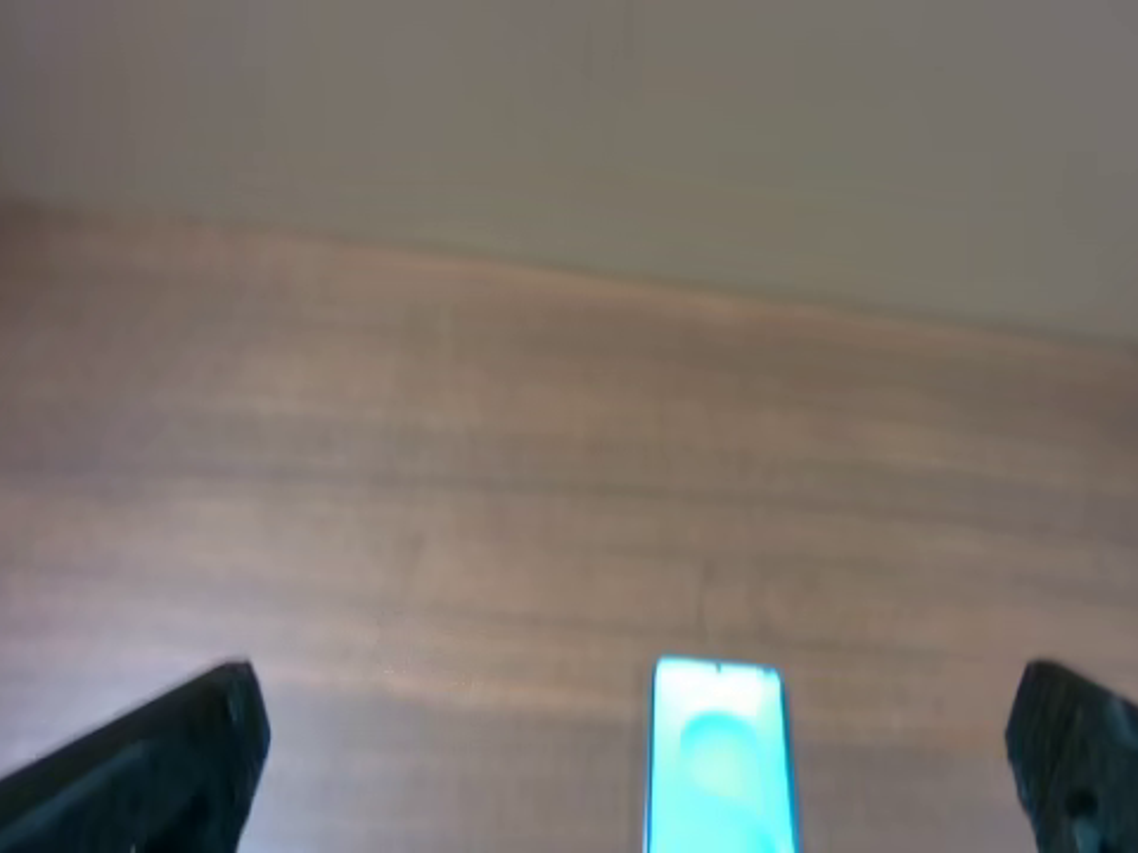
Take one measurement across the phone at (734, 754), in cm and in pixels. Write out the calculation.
Actual size ≈ 6.9 cm
Edges: (650, 754), (790, 754)
Apparent size = 790 − 650 = 140 px
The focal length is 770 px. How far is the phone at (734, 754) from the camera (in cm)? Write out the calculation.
Depth = focal length × actual size ÷ apparent size = 770 × 6.9 ÷ 140 = 38.0 cm
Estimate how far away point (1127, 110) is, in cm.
54.6
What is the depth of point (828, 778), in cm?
37.6
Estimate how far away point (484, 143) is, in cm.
57.0
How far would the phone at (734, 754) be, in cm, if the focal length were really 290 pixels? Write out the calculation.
Depth = focal length × actual size ÷ apparent size = 290 × 6.9 ÷ 140 = 14.3 cm
